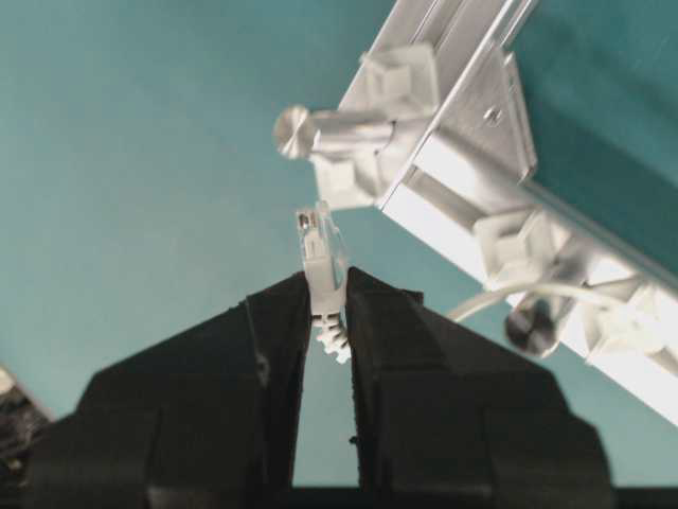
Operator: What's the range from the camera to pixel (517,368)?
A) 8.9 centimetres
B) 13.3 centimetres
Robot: A) 8.9 centimetres
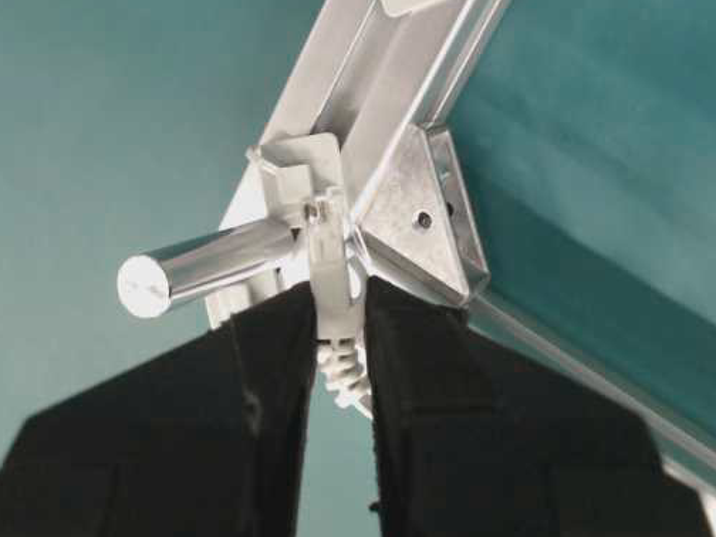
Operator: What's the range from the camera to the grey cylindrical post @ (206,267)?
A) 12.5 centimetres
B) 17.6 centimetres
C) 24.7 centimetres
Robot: B) 17.6 centimetres
